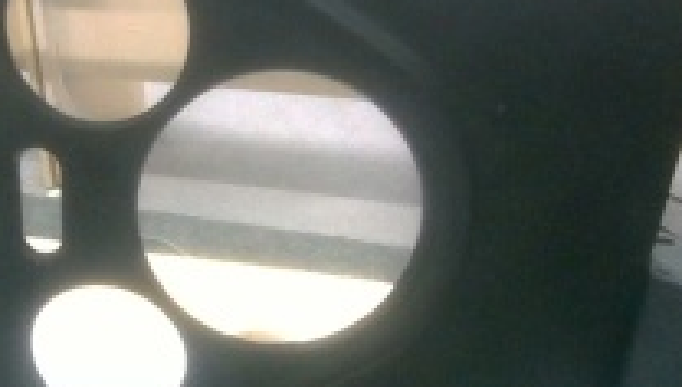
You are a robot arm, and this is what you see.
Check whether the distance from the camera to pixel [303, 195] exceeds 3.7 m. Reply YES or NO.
NO
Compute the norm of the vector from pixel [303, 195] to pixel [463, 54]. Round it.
1.79 m
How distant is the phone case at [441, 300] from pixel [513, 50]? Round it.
0.03 m
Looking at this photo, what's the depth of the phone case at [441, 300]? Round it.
0.08 m
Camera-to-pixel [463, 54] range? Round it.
0.07 m
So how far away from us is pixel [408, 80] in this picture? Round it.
0.07 m
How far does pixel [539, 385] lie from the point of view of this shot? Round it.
0.09 m
